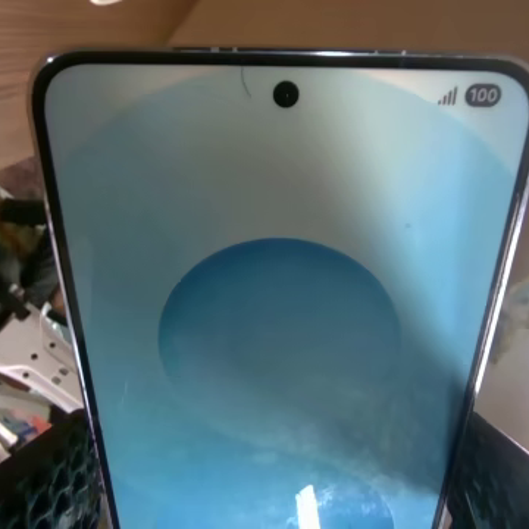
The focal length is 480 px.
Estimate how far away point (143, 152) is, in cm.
6.8
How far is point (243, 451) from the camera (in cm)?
9.0
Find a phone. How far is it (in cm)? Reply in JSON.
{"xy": [285, 185], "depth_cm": 6.9}
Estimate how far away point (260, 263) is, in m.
0.07
